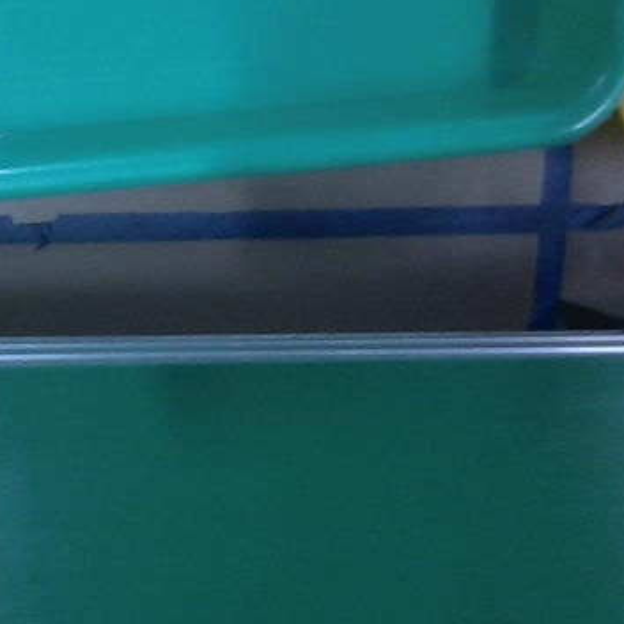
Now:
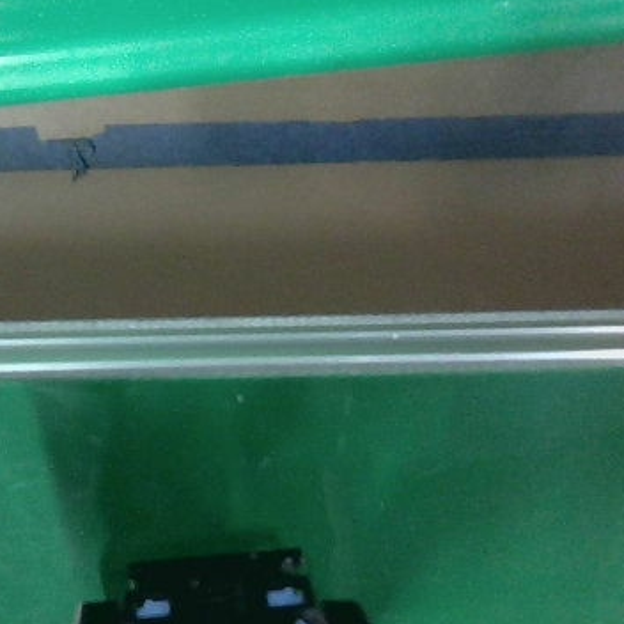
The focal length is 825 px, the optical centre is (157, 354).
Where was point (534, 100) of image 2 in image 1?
[348, 198]
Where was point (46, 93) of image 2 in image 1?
[17, 193]
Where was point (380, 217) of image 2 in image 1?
[248, 277]
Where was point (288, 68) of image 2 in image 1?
[170, 179]
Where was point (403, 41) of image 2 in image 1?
[241, 163]
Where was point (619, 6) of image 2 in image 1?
[375, 142]
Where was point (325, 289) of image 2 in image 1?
[212, 327]
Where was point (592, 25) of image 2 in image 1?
[359, 154]
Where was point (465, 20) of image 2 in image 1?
[279, 150]
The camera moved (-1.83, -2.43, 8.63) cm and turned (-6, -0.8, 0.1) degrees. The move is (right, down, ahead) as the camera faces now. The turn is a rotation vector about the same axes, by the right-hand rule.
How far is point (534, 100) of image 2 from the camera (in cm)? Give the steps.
Same point in image 1: (348, 198)
Lens distortion: small
Without the rotation = (348, 198) rotated by (6, 0.8, -0.1) degrees = (365, 105)
Disparity in x = 365 − 534 = -169 px
Pixels from centre = 365 − 157 = 208 px
Depth = (focal length × move right − pixels from centre × move ahead) ÷ disparity = (825 × (-1.83) − 208 × 8.63) ÷ (-169) = (-1509.75 − 1795.04) ÷ (-169) = -3304.79 ÷ (-169) = 19.6 cm
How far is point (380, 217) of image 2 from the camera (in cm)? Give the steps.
Same point in image 1: (248, 277)
Lens distortion: small
Without the rotation = (248, 277) rotated by (6, 0.8, -0.1) degrees = (261, 188)
Disparity in x = 261 − 380 = -119 px
Pixels from centre = 261 − 157 = 104 px
Depth = (focal length × move right − pixels from centre × move ahead) ÷ disparity = (825 × (-1.83) − 104 × 8.63) ÷ (-119) = (-1509.75 − 897.52) ÷ (-119) = -2407.27 ÷ (-119) = 20.2 cm
